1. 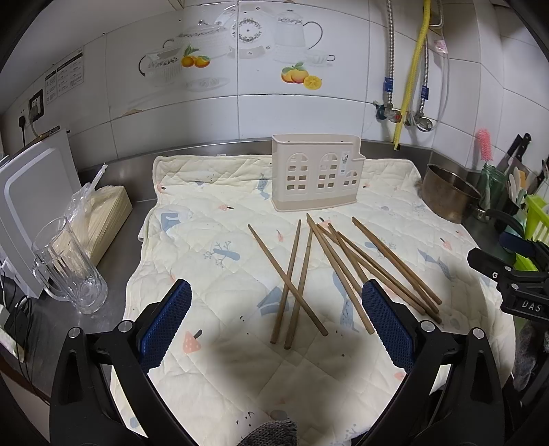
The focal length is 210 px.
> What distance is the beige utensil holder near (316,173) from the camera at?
15.3in
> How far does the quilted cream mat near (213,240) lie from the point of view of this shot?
13.7in
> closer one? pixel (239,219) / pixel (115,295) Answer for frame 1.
pixel (115,295)
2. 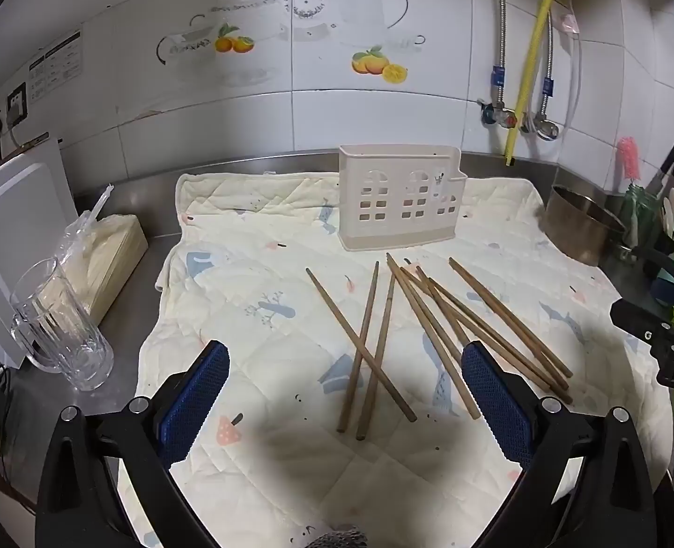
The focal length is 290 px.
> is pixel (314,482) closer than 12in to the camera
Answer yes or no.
yes
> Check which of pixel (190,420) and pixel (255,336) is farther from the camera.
pixel (255,336)
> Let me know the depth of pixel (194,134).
16.2in
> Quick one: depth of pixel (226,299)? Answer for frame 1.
10.1in
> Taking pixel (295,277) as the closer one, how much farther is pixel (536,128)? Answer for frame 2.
3.3in
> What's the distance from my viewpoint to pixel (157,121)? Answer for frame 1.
15.7in
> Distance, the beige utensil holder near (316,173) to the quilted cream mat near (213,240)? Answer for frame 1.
8.8in
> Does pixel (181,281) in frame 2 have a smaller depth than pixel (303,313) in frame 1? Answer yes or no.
no
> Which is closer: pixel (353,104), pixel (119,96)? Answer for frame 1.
pixel (119,96)
